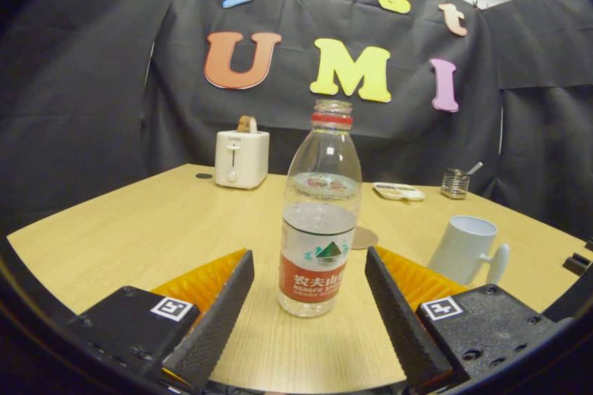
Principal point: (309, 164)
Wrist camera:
Give three numbers, x, y, z, in meters: the position of the white toaster relative to the camera, with axes x right, y up, z backward.

[-0.166, 0.018, -0.559]

I need the 3D location of the white cup in the camera's coordinate frame (x right, y up, z backward). What is it in meters?

[0.195, -0.138, -0.233]

What translation vector, in meters, points from the camera to the bottle? Axes: x right, y up, z backward.

[0.010, -0.010, -0.156]

